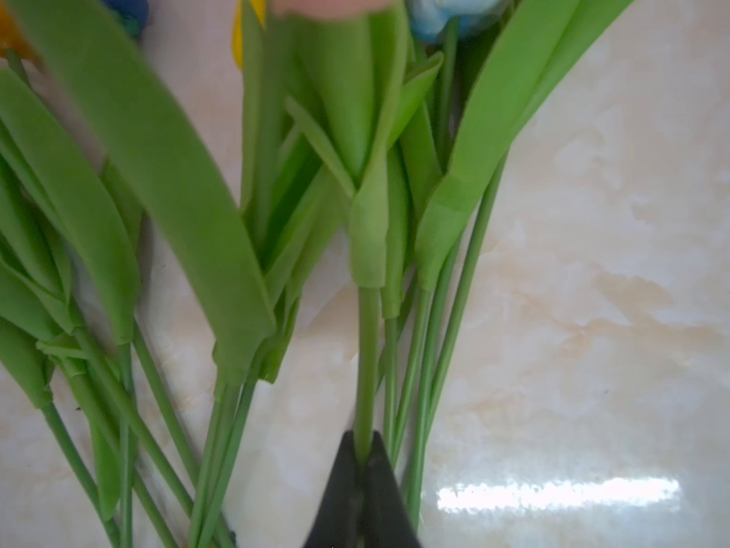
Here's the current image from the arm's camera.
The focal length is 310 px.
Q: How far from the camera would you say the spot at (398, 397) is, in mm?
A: 139 millimetres
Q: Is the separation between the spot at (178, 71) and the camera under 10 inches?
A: yes
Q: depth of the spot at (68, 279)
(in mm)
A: 136 millimetres
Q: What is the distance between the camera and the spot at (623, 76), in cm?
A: 12.5 centimetres
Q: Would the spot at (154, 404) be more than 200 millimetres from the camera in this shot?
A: no
